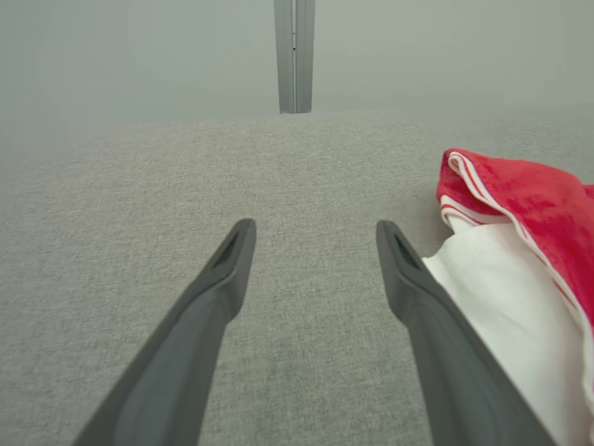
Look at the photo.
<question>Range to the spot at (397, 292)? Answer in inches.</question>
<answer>About 3.3 inches.</answer>
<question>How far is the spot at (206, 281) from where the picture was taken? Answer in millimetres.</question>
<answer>About 78 millimetres.</answer>
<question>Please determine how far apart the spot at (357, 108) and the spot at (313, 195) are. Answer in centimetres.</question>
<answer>About 52.6 centimetres.</answer>
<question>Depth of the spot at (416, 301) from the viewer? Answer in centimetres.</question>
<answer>About 7.6 centimetres.</answer>
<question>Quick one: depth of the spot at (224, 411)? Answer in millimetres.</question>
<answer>About 130 millimetres.</answer>
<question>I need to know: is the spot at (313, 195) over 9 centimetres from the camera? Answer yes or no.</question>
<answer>Yes.</answer>
